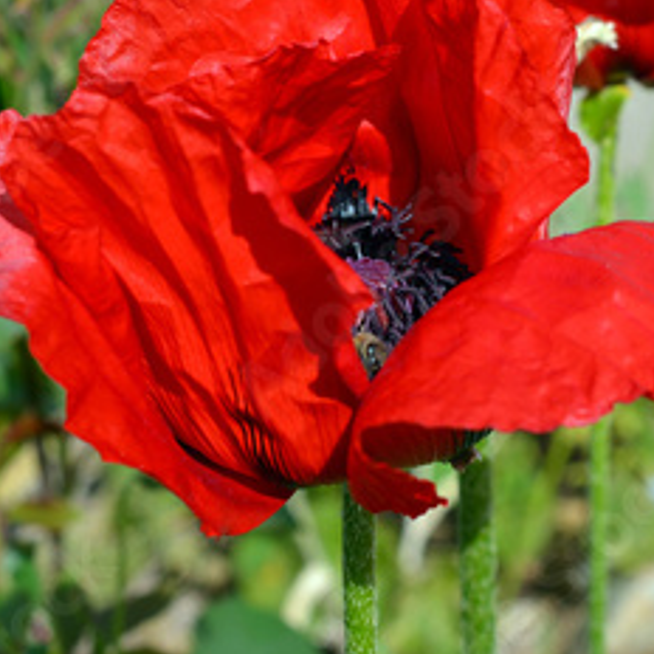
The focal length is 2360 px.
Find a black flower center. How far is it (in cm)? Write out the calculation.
Position in the image: (387, 266)
Opposite edges: (350, 176), (407, 331)
Size in the image = √((407 - 350)² + (331 - 176)²) = 165 px
Real size ≈ 2.5 cm
Distance from the camera = focal length × real size / size in the image = 2360 × 2.5 / 165 = 35.8 cm
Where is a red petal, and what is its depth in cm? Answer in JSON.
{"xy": [565, 336], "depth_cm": 29.8}
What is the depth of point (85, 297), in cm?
31.5
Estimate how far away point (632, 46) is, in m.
0.43
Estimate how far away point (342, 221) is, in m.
0.36
